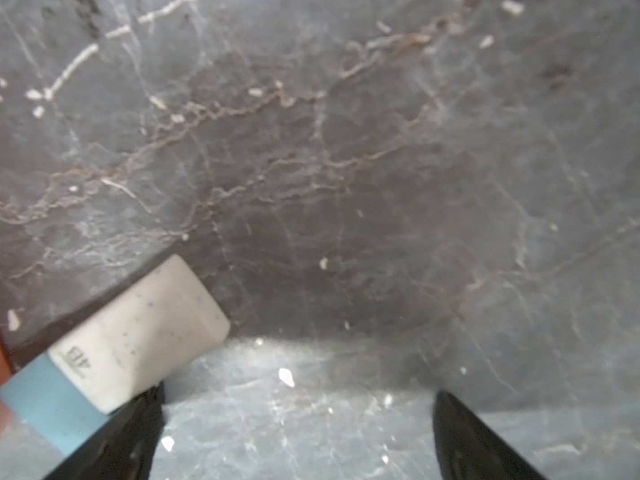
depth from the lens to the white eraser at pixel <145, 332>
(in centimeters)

8.9 cm.

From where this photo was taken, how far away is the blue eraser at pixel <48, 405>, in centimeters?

8.9 cm.

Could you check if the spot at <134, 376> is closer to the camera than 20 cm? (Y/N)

Y.

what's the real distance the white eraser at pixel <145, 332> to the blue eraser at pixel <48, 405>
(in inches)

1.5 in.

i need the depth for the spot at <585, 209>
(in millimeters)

83 mm.

